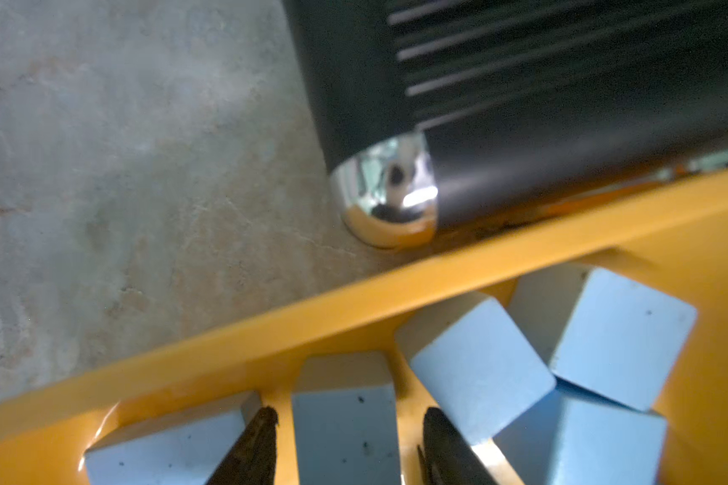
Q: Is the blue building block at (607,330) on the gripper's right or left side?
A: Right.
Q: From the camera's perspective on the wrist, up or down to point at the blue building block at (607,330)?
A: Up.
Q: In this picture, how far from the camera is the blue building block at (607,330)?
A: 0.076 metres.
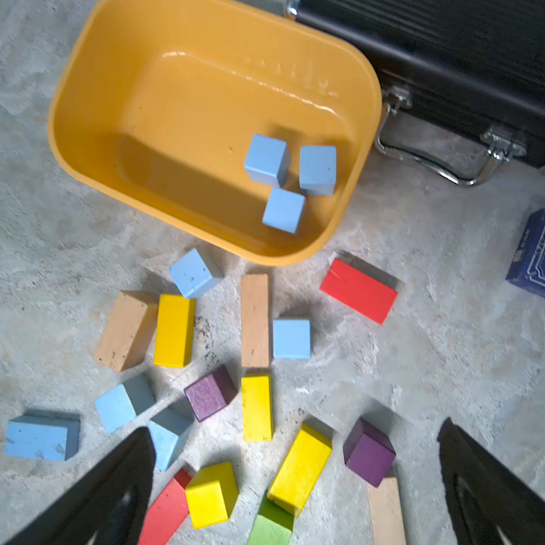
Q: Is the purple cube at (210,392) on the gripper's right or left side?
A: Left.
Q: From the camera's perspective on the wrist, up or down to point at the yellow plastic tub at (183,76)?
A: Up.
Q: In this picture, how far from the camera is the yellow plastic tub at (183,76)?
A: 0.298 metres.
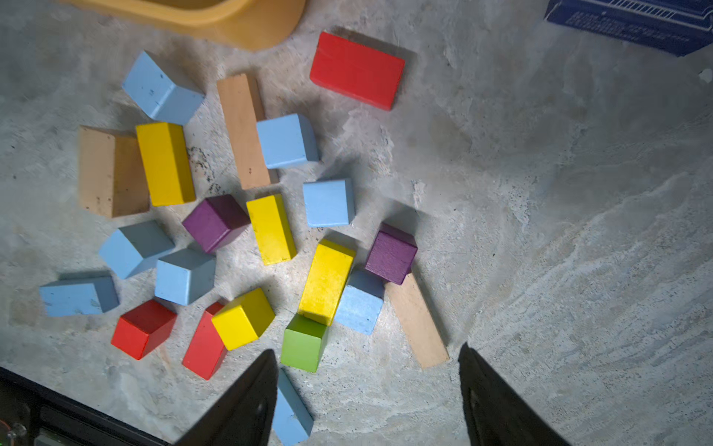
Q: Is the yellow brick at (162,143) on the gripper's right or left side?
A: Left.
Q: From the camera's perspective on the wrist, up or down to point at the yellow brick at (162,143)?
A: Up.
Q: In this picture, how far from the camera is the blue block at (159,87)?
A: 0.169 metres.
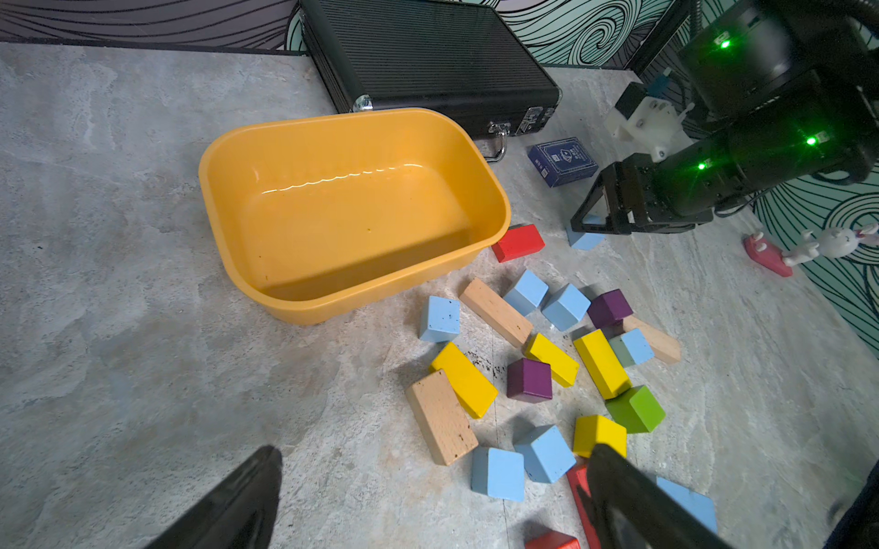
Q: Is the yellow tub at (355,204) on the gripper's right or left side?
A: Left.
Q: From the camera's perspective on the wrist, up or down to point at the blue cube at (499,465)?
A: Down.
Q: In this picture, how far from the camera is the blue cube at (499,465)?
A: 0.229 metres.
